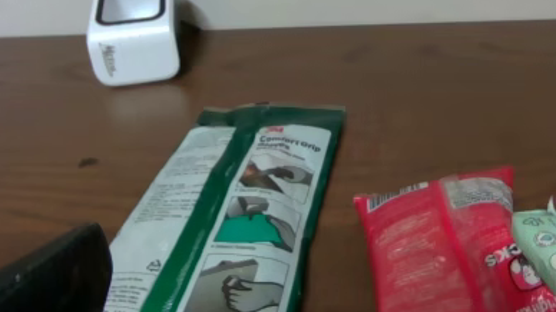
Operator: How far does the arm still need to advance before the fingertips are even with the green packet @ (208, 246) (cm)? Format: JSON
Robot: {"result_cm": 14.5}
